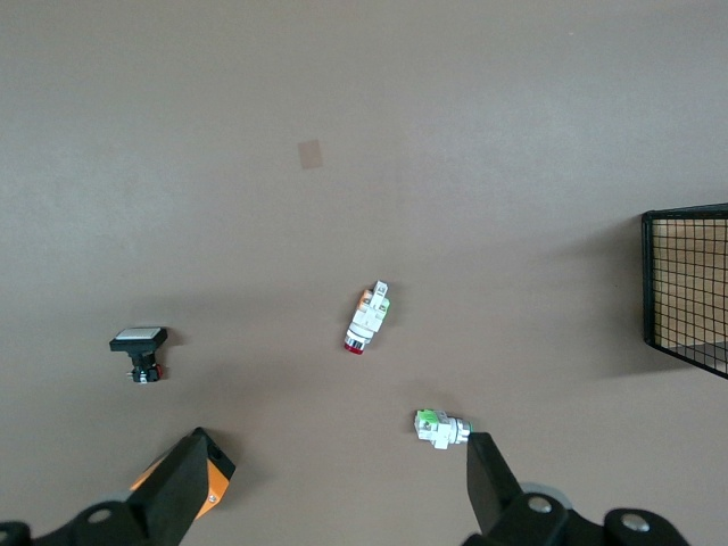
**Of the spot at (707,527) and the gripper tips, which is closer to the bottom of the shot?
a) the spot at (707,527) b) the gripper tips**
a

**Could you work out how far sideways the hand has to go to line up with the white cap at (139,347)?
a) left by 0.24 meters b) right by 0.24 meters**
a

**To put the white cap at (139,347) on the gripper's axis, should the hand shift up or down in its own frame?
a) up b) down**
b

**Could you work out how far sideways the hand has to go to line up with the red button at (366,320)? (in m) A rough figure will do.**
Right by 0.01 meters.

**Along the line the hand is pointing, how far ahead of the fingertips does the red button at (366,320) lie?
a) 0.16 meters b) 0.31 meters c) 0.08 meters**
b

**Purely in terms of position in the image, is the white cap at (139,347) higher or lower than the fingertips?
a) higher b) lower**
a

